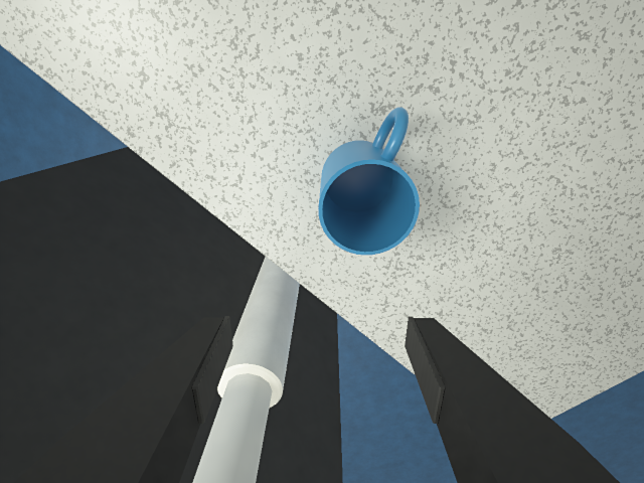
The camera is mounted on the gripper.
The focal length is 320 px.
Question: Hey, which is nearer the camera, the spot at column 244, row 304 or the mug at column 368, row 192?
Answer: mug at column 368, row 192

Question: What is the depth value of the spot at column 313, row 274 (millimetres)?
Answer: 377

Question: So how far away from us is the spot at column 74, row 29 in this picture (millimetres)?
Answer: 278

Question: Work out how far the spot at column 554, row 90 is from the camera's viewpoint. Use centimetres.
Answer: 29.0

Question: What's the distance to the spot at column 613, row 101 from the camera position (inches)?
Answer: 11.5

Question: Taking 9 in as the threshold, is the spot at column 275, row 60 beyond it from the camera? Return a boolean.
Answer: true

